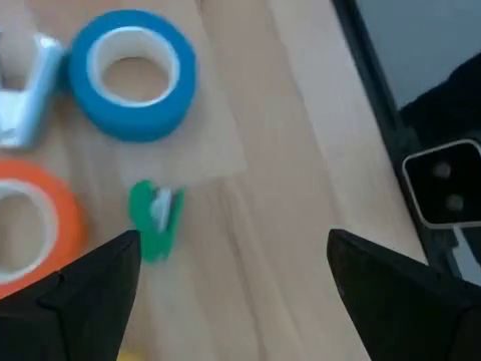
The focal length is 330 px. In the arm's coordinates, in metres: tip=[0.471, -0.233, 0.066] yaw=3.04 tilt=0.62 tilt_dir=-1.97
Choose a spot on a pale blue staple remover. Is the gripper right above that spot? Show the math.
Pale blue staple remover: pixel (7, 107)
Going straight down, the gripper lands at: (200, 248)
Error right in the image ≈ -0.094 m
Error up in the image ≈ 0.062 m
Image right, in the arm's axes = (cos(yaw), sin(yaw)) = (cos(3.04), sin(3.04)) = (-0.995, 0.101)
Image up, in the arm's axes = (-sin(yaw), cos(yaw)) = (-0.101, -0.995)
Move = error right × image right + error up × image up = -0.094 × (-0.995, 0.101) + 0.062 × (-0.101, -0.995) = (0.087, -0.071) m
Goal = tip + move = (0.471, -0.233) + (0.087, -0.071) = (0.558, -0.304) m
Distance to move = √(0.087² + (-0.071)²) = 0.112 m
Lined up (within 0.02 m)? 0.112 ≥ 0.02, so no
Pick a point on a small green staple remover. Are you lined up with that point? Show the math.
Small green staple remover: pixel (155, 221)
Going straight down, the gripper lands at: (200, 248)
Error right in the image ≈ -0.024 m
Error up in the image ≈ 0.012 m
Image right, in the arm's axes = (cos(yaw), sin(yaw)) = (cos(3.04), sin(3.04)) = (-0.995, 0.101)
Image up, in the arm's axes = (-sin(yaw), cos(yaw)) = (-0.101, -0.995)
Move = error right × image right + error up × image up = -0.024 × (-0.995, 0.101) + 0.012 × (-0.101, -0.995) = (0.023, -0.014) m
Goal = tip + move = (0.471, -0.233) + (0.023, -0.014) = (0.494, -0.247) m
Distance to move = √(0.023² + (-0.014)²) = 0.027 m
Lined up (within 0.02 m)? 0.027 ≥ 0.02, so no
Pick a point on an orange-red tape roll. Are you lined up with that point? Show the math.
Orange-red tape roll: pixel (0, 231)
Going straight down, the gripper lands at: (200, 248)
Error right in the image ≈ -0.095 m
Error up in the image ≈ 0.007 m
Image right, in the arm's axes = (cos(yaw), sin(yaw)) = (cos(3.04), sin(3.04)) = (-0.995, 0.101)
Image up, in the arm's axes = (-sin(yaw), cos(yaw)) = (-0.101, -0.995)
Move = error right × image right + error up × image up = -0.095 × (-0.995, 0.101) + 0.007 × (-0.101, -0.995) = (0.094, -0.017) m
Goal = tip + move = (0.471, -0.233) + (0.094, -0.017) = (0.565, -0.250) m
Distance to move = √(0.094² + (-0.017)²) = 0.096 m
Lined up (within 0.02 m)? 0.096 ≥ 0.02, so no
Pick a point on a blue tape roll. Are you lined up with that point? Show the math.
Blue tape roll: pixel (132, 72)
Going straight down, the gripper lands at: (200, 248)
Error right in the image ≈ -0.039 m
Error up in the image ≈ 0.093 m
Image right, in the arm's axes = (cos(yaw), sin(yaw)) = (cos(3.04), sin(3.04)) = (-0.995, 0.101)
Image up, in the arm's axes = (-sin(yaw), cos(yaw)) = (-0.101, -0.995)
Move = error right × image right + error up × image up = -0.039 × (-0.995, 0.101) + 0.093 × (-0.101, -0.995) = (0.029, -0.096) m
Goal = tip + move = (0.471, -0.233) + (0.029, -0.096) = (0.500, -0.329) m
Distance to move = √(0.029² + (-0.096)²) = 0.100 m
Lined up (within 0.02 m)? 0.100 ≥ 0.02, so no
